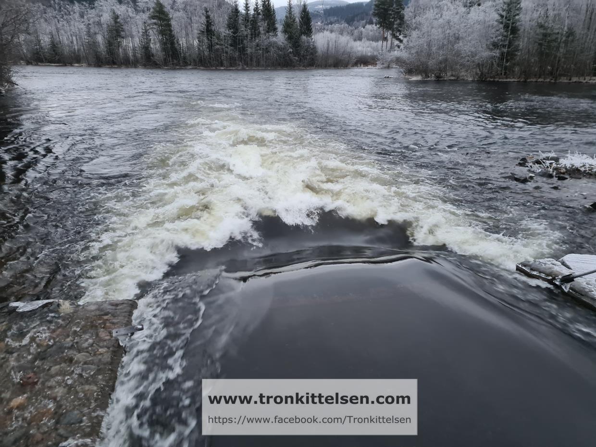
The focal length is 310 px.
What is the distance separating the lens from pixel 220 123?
11359 millimetres

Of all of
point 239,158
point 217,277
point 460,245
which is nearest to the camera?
point 217,277

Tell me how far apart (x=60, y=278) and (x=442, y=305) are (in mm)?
4210

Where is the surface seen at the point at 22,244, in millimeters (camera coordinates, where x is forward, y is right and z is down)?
(4199, -3681, 279)

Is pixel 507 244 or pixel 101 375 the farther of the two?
pixel 507 244

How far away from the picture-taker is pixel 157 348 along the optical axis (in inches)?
108

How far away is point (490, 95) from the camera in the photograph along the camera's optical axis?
21.3m

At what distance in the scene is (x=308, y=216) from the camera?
5.26 meters

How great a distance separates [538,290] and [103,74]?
5043 cm

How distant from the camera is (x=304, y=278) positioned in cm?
369

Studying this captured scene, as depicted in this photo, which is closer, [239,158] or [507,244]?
[507,244]

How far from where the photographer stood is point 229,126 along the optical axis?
10.8 meters

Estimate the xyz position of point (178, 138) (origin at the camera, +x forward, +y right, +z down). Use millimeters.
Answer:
(9672, -3674, -2624)

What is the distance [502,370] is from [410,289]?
111cm

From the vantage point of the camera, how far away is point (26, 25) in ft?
60.1

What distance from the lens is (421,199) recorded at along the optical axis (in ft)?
18.9

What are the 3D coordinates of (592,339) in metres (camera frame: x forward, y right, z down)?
(2.91, 2.73, 1.08)

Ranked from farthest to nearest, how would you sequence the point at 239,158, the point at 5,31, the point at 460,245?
the point at 5,31 > the point at 239,158 > the point at 460,245

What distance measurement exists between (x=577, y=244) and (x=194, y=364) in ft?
17.0

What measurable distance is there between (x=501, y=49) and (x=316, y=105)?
27.2 meters

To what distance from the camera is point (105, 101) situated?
17625 mm

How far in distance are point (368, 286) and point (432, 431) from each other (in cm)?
153

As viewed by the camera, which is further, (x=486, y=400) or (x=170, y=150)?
(x=170, y=150)
